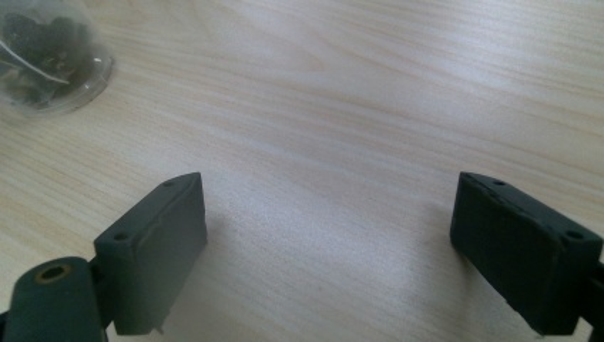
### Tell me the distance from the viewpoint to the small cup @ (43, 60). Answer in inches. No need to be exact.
5 in

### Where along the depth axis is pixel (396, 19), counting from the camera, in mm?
158 mm

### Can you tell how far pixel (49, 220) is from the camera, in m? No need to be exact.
0.11 m

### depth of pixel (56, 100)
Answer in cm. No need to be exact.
13 cm

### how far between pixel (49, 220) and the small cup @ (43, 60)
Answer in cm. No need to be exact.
6 cm

